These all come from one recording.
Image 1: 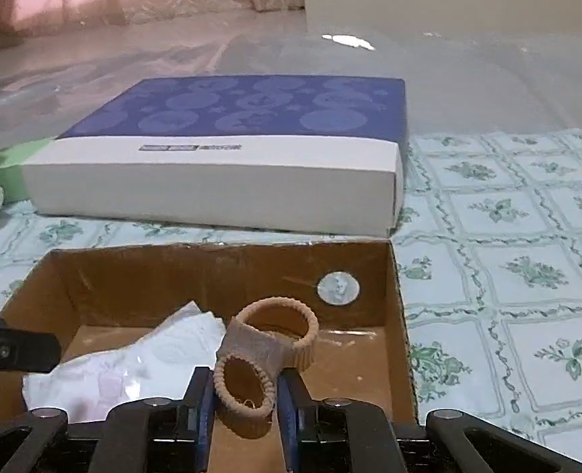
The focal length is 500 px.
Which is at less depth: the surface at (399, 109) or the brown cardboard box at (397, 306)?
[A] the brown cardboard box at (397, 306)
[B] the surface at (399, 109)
A
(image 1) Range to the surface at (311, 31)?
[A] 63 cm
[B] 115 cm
B
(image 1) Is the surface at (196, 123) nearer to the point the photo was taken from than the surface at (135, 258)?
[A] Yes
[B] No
B
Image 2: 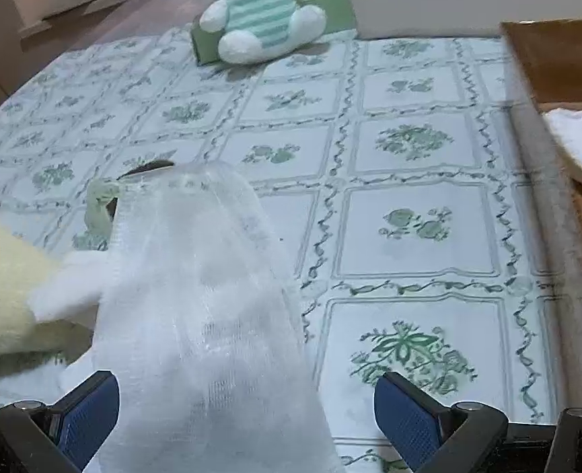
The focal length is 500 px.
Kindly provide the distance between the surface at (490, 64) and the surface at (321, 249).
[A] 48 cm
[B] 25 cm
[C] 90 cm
B
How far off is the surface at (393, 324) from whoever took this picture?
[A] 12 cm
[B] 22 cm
B
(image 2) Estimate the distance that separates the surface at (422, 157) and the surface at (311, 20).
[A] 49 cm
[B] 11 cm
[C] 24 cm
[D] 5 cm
C
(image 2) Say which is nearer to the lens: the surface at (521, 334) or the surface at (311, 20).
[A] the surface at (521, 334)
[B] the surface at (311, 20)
A
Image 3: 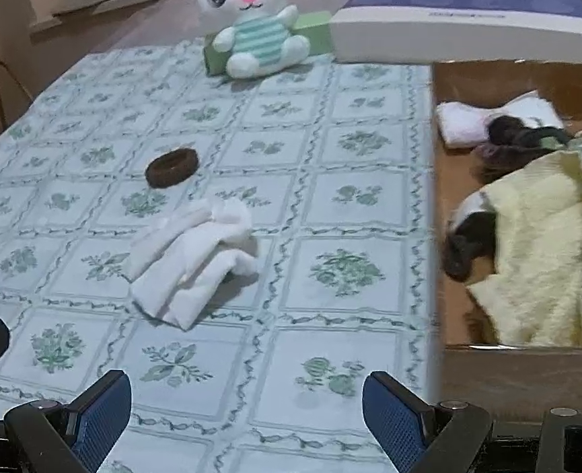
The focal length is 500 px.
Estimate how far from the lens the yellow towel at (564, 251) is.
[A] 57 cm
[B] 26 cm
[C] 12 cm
B
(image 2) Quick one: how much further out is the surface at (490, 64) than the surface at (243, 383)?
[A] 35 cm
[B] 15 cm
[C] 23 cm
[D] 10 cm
C
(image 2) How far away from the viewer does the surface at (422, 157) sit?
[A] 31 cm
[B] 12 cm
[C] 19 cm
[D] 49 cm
A
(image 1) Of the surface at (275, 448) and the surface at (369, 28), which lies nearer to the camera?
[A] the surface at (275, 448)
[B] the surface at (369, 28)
A
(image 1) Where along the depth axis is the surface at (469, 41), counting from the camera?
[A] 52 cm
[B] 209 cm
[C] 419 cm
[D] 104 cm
D
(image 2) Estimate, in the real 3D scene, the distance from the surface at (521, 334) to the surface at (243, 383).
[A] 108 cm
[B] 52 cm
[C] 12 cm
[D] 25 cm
C
